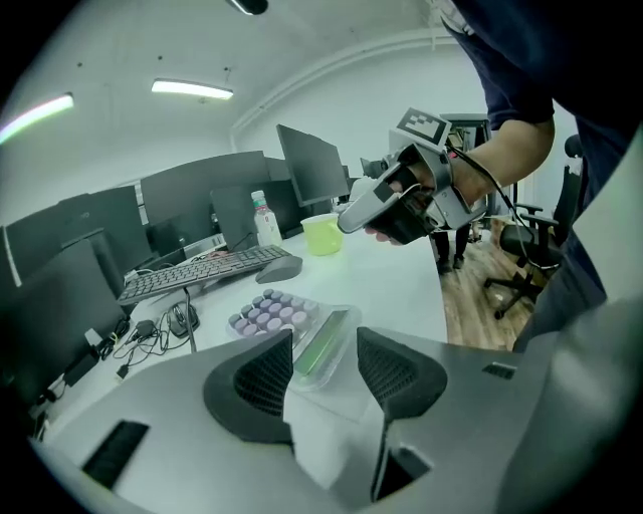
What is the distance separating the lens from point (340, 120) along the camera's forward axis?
1898 millimetres

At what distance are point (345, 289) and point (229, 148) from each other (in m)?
3.958

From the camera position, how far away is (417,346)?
62 millimetres

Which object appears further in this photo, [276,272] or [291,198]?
[291,198]

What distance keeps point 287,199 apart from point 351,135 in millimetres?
2092

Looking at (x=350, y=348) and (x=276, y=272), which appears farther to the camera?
(x=276, y=272)

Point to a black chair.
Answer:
[521,241]

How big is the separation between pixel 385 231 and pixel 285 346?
176 millimetres

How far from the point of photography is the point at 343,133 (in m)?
1.968

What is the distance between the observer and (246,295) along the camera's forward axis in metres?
0.265

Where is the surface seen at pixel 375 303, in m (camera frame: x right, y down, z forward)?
(0.065, 0.061, 0.181)

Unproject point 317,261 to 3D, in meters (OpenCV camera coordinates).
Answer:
(-0.012, 0.015, 0.345)

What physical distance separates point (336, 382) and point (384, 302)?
0.361 feet

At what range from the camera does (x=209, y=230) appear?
1.880ft

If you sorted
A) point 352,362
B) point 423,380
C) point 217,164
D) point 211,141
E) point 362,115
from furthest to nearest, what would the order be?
point 211,141
point 362,115
point 217,164
point 352,362
point 423,380

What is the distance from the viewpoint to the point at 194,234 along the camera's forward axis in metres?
0.543

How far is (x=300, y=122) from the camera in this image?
2.126 metres

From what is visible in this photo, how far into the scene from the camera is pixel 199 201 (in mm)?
537
